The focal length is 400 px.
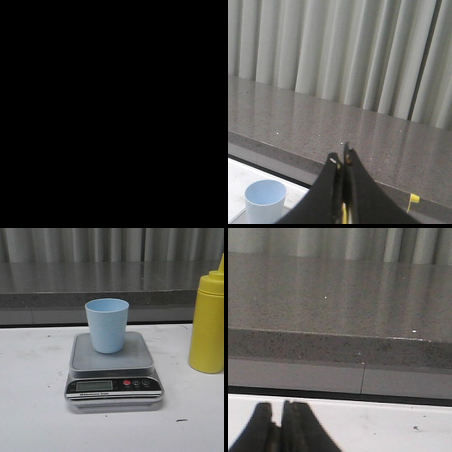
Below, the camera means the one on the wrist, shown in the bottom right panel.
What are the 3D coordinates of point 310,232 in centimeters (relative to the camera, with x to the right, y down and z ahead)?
(-8.1, -29.5, 110.5)

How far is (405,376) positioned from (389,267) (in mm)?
542

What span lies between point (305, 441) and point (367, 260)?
42.77 inches

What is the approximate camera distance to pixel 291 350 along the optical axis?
529 millimetres

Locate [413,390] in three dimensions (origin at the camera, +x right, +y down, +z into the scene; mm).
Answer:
(100, 70, 577)

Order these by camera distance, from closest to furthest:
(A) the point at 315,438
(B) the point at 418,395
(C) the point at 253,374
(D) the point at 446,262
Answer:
(A) the point at 315,438 < (C) the point at 253,374 < (B) the point at 418,395 < (D) the point at 446,262

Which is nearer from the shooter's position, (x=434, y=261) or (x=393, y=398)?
(x=393, y=398)

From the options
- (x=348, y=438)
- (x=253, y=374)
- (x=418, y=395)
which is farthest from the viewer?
(x=418, y=395)

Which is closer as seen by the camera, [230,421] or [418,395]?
[230,421]

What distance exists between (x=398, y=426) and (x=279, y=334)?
188mm

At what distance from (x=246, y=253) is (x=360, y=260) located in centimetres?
31.7

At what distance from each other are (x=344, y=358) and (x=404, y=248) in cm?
71.3

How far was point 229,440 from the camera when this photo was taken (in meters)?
0.439

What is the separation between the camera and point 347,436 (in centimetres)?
48.0

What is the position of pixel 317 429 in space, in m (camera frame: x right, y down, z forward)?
(-0.006, 0.023, 0.102)

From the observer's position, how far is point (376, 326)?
1.902 feet

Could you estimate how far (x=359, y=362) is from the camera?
1.790ft

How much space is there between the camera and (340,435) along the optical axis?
48.0cm

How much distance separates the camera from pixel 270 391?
55.4 centimetres

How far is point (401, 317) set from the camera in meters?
0.632

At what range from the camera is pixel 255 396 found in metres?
0.539

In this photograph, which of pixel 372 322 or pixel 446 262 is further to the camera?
pixel 446 262

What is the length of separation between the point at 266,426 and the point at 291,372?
0.445 metres
